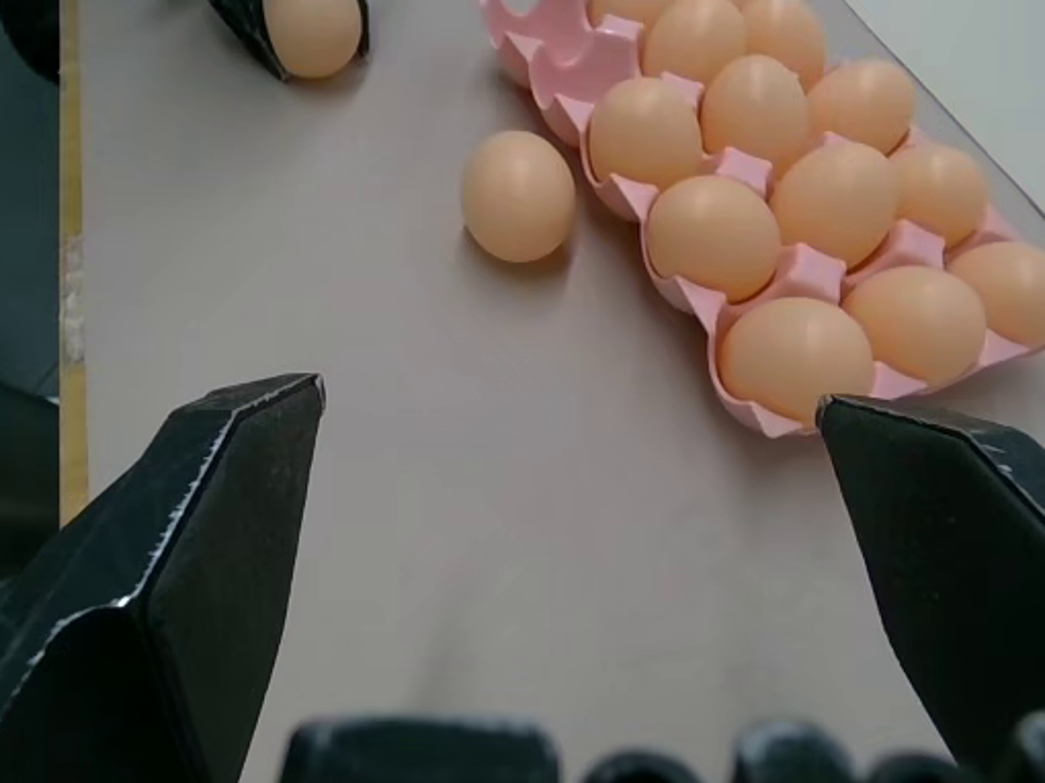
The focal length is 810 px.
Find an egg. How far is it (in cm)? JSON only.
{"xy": [796, 351], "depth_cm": 22.3}
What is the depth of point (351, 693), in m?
0.180
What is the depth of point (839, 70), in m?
0.312
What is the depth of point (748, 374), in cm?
22.9
